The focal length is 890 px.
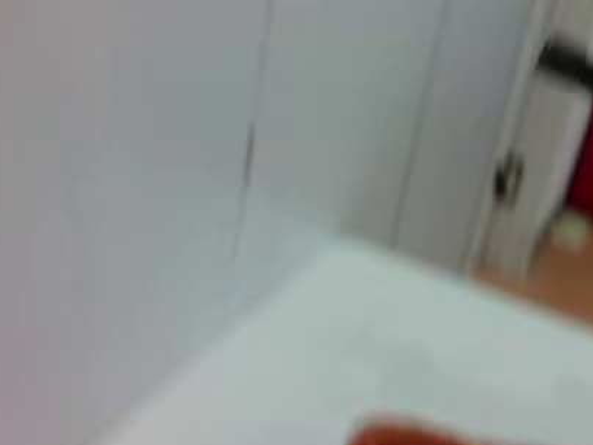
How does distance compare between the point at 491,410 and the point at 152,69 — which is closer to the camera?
the point at 152,69

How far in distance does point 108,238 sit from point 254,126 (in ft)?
0.49

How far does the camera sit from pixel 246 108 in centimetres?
57.9

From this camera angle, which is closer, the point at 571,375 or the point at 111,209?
the point at 111,209

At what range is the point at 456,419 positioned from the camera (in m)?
0.65

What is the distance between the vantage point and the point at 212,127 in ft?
1.80

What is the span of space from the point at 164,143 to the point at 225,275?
0.526 feet

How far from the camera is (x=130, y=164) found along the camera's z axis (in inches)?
19.06

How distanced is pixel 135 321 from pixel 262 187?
14.9 cm

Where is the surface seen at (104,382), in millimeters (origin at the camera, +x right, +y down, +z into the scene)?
(-115, 96, 542)

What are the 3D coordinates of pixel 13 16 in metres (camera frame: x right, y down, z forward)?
(-0.116, -0.085, 0.373)

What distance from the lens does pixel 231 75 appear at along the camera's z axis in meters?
0.55

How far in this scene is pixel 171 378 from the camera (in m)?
0.62

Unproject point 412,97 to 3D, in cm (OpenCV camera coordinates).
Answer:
(11.9, -13.0, 91.0)

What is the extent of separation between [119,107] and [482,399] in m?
0.38

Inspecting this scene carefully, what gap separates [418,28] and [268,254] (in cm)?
29.6

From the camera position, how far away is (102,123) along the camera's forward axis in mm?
450

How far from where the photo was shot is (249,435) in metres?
0.60

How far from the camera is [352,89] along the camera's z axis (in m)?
0.74

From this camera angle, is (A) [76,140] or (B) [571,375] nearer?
(A) [76,140]

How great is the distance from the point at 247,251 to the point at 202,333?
0.07 meters
